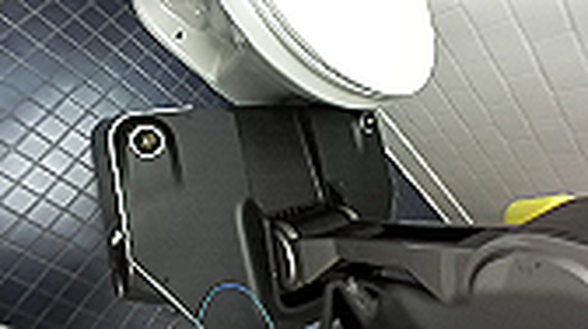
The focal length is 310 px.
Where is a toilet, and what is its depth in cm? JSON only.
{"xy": [330, 50], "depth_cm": 52.7}
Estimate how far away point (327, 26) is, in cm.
52.3
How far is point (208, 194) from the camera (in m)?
0.572
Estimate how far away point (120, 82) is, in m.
0.784
